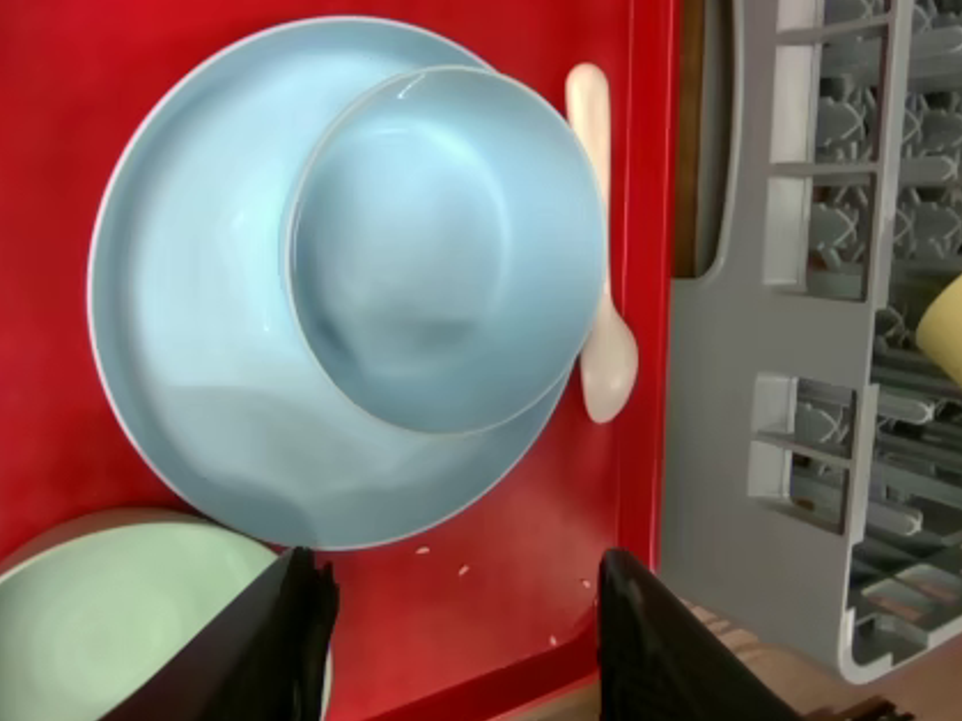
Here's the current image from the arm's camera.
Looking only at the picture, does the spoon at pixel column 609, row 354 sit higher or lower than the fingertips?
higher
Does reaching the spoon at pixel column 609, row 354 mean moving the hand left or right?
right
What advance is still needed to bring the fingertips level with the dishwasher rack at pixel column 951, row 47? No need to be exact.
25 cm
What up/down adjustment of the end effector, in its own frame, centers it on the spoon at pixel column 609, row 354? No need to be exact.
down 9 cm
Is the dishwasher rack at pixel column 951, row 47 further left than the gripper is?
no
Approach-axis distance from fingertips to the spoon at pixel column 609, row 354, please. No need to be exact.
22 cm
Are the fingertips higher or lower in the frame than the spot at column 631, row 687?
higher
